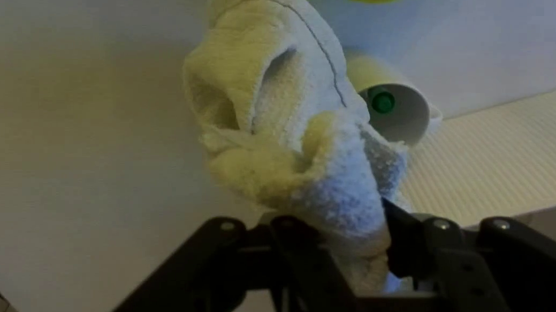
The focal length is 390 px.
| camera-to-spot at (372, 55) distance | 39 cm |
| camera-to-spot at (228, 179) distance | 14 cm |
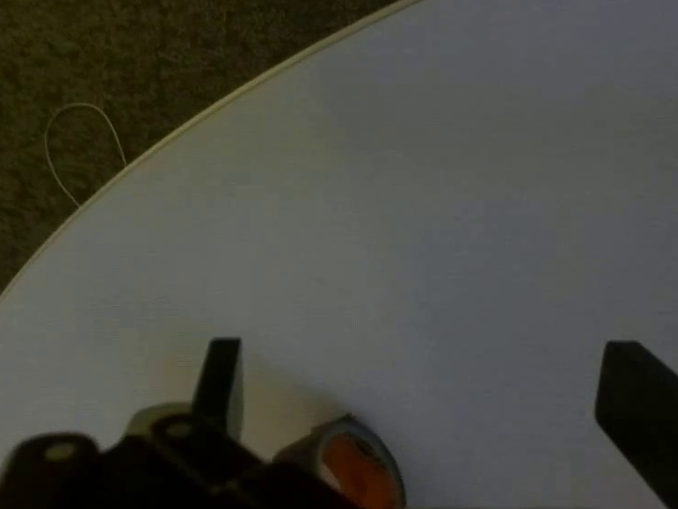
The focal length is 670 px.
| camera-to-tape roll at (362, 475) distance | 25 cm |
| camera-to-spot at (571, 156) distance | 20 cm |
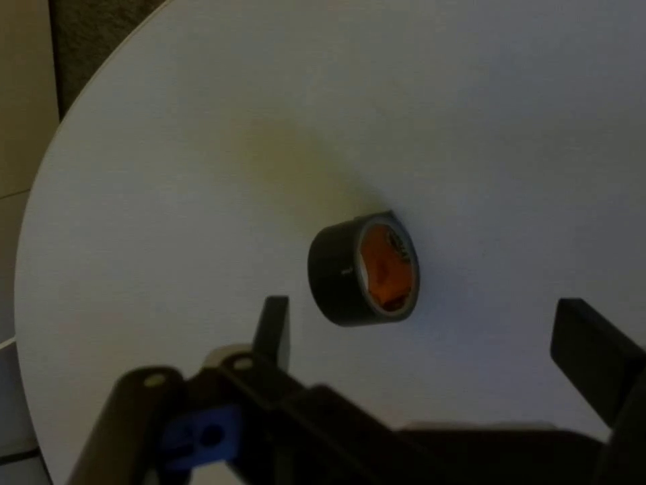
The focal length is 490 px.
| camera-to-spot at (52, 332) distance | 54 cm |
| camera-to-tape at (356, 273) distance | 19 cm |
